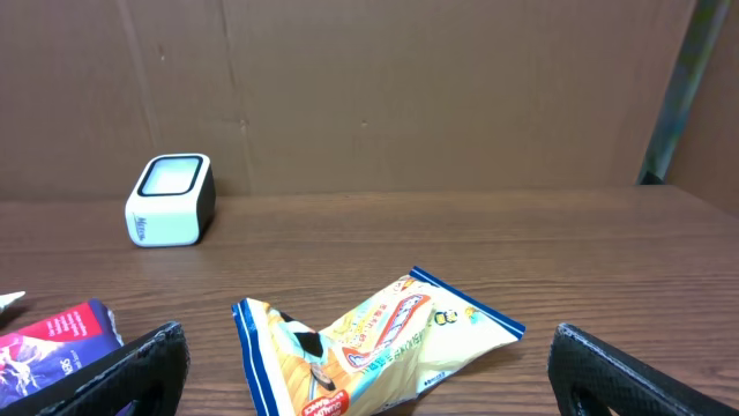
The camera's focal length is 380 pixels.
What's the difference between how far point [191, 67] is and how far point [420, 338] is from the camera, in centimeters?
Answer:
Something like 28.2 cm.
How much distance separates the camera from point [128, 333], in centimeters?
Answer:
Its depth is about 35.1 cm.
Judge whether point [659, 203] lies more than 130 cm away from the camera. Answer yes or no.
Answer:
No.
Estimate the distance that separates point [191, 67] and point [659, 203]. Measure in centimeters.
Answer:
They're about 75.7 cm apart.
What's the camera depth reading for point [358, 192], in centimeters?
Answer:
Maybe 64.7 cm.
Find the depth of point [71, 132]. Measure in centimeters.
Answer:
Roughly 59.7 cm from the viewpoint.
